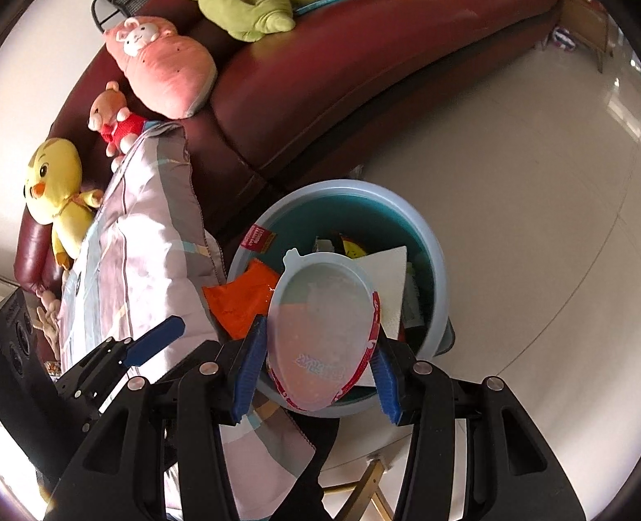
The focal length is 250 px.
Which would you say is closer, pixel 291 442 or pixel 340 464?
pixel 291 442

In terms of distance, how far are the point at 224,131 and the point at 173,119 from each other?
303mm

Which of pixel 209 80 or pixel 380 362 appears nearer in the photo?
pixel 380 362

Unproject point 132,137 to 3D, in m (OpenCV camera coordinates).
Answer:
(-0.563, -0.370, 0.538)

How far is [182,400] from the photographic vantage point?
56 mm

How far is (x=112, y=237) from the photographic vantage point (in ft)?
1.24

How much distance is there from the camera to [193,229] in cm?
28.9

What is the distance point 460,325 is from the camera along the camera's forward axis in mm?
529

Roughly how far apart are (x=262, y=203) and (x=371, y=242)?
0.31 meters

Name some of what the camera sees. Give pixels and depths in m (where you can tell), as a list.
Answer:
- bin [439,281]: 0.186 m
- cup [324,326]

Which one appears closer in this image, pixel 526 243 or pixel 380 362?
pixel 380 362

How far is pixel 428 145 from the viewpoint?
685 mm

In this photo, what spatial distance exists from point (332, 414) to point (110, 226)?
22.28 inches

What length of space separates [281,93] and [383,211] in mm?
349

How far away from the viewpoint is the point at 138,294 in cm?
26.9

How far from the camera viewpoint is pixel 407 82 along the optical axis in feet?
1.50

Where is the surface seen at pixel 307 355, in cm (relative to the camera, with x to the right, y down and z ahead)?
(-0.6, 4.2, 10.5)

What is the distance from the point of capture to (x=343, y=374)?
9.7cm
